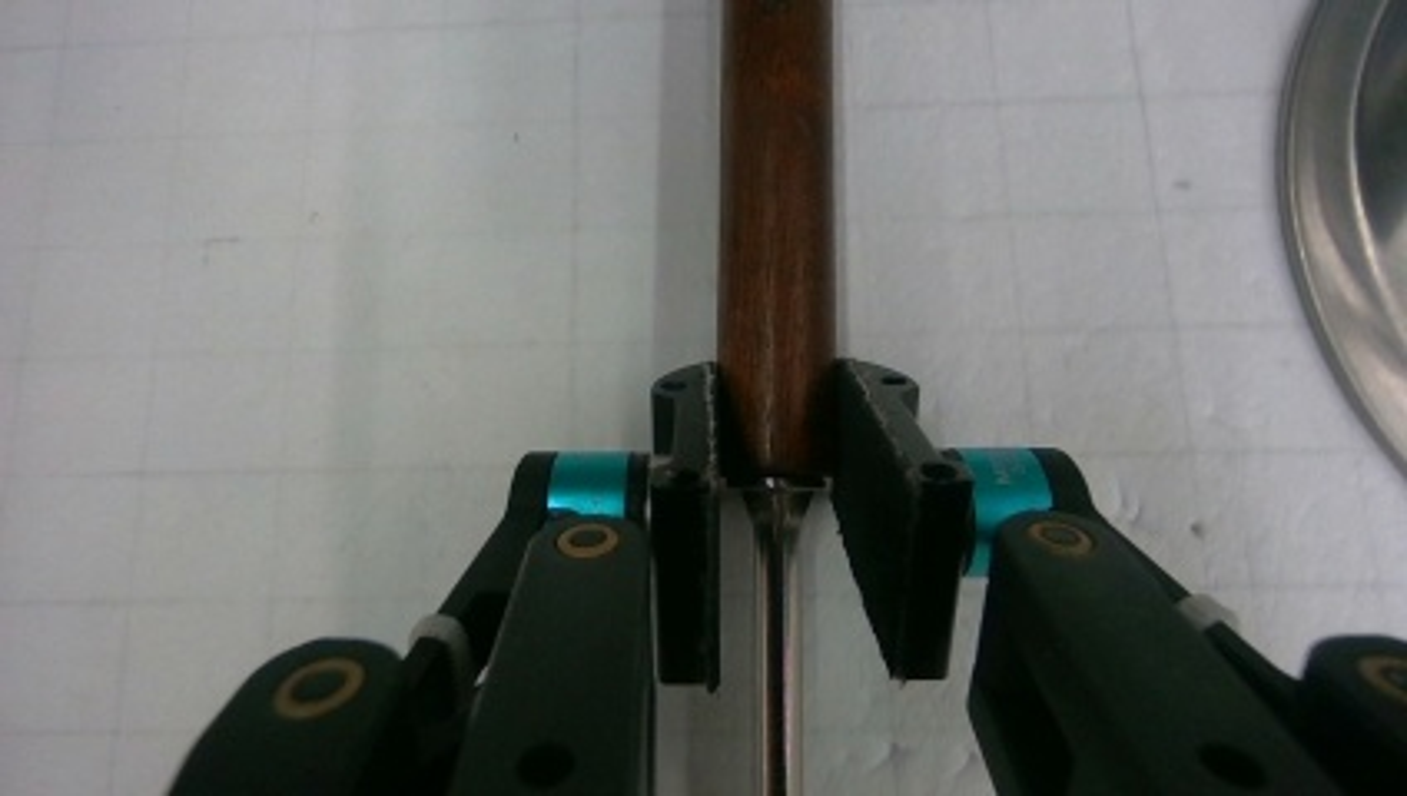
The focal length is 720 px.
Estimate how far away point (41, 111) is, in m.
0.129
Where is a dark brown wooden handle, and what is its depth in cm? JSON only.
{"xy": [778, 203], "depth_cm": 9.4}
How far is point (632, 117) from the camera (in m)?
0.122
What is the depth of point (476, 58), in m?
0.126
